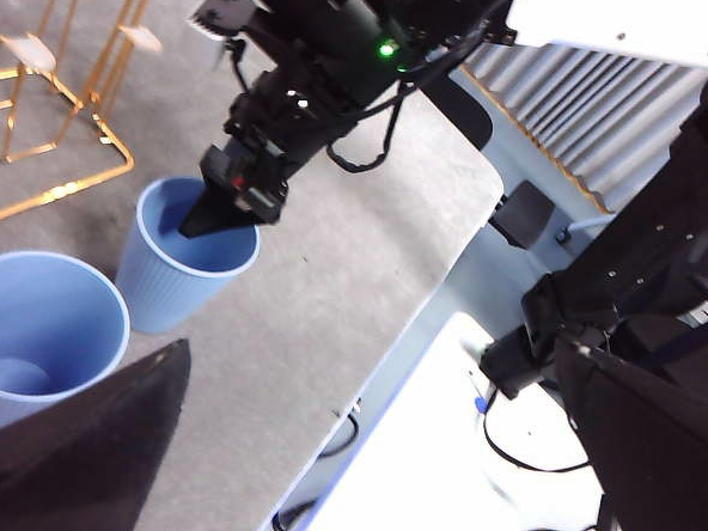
fingertip-to-blue cup at pixel <171, 273> lateral offset (m):
left by 0.13
forward distance from the jaw tips along the tool axis to the blue cup at pixel <171, 273> (m):
0.20
